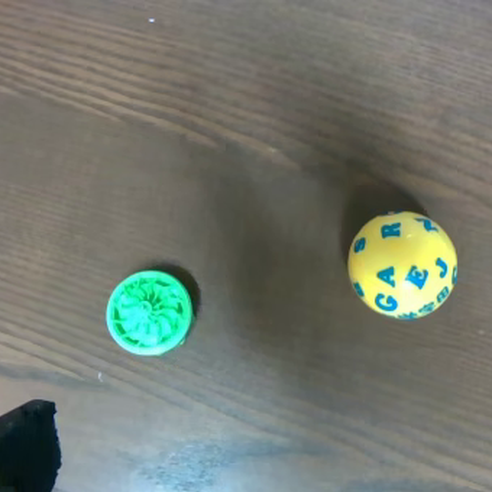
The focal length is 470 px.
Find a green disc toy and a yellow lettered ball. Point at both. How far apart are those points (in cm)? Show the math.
Green disc toy: pixel (148, 316), depth ≈ 28.6 cm
Yellow lettered ball: pixel (403, 262), depth ≈ 26.2 cm
Difference across the image ≈ 15.2 cm
Depth difference = 28.6 − 26.2 = 2.4 cm
Straight-line distance = √(difference across the image² + depth difference²) = √(15.2² + 2.4²) = 15.4 cm
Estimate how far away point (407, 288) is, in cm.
26.2
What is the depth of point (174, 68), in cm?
35.8
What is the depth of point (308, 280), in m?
0.321
